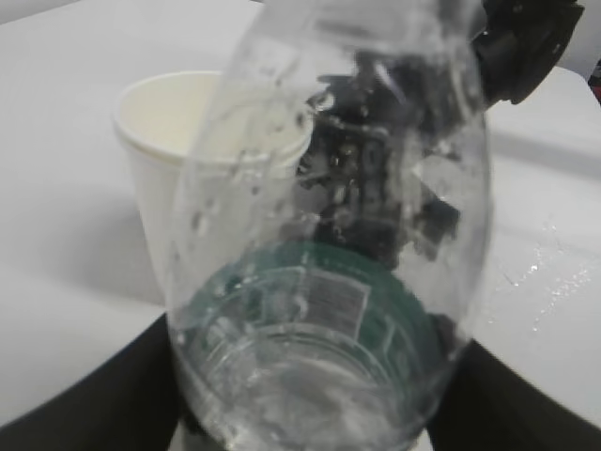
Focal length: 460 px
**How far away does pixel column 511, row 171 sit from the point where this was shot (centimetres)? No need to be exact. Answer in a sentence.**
Pixel column 511, row 171 lies at roughly 34 centimetres from the camera.

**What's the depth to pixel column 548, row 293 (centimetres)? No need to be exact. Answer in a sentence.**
The z-distance from the camera to pixel column 548, row 293 is 24 centimetres.

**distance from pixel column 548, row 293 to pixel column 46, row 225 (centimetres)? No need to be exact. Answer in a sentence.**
In the real scene, pixel column 548, row 293 and pixel column 46, row 225 are separated by 26 centimetres, point to point.

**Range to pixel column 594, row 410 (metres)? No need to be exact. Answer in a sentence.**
From the viewpoint of this photo, pixel column 594, row 410 is 0.19 metres away.

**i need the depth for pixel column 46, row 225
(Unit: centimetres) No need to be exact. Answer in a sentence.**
Pixel column 46, row 225 has a depth from the camera of 24 centimetres.

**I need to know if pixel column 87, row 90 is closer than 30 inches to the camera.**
Yes

